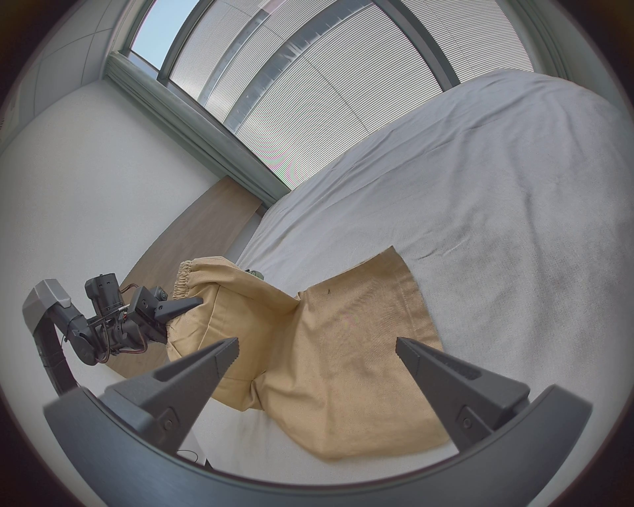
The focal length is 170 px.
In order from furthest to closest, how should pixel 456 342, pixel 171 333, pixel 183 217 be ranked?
pixel 183 217 > pixel 171 333 > pixel 456 342

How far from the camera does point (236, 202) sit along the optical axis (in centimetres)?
123.5

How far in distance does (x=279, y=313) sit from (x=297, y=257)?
0.20 metres

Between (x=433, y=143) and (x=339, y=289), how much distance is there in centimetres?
45.1

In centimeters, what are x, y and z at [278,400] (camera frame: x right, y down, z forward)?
(-5.6, 22.0, 20.5)

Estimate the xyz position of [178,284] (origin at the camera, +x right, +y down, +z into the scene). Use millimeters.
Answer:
(-203, 45, 208)

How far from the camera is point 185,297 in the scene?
203 millimetres

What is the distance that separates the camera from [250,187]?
4.244ft

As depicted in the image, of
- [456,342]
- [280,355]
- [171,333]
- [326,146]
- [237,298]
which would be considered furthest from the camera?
[326,146]

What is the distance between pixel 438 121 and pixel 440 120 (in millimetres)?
12

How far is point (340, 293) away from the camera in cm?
26.4

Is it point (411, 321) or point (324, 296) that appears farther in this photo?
point (324, 296)

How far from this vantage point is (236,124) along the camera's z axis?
1.05 meters

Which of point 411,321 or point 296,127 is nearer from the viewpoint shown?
point 411,321

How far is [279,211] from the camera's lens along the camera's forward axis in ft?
3.48

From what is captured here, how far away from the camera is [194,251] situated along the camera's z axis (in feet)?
2.98

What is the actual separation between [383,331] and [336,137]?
4.017 feet

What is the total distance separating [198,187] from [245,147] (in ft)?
1.58

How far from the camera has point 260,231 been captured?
107.3 centimetres

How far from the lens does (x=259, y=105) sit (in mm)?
935

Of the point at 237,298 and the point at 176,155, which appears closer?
the point at 237,298

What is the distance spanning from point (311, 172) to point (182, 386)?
54.67 inches

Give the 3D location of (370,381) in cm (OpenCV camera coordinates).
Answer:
(6.1, 14.6, 16.3)
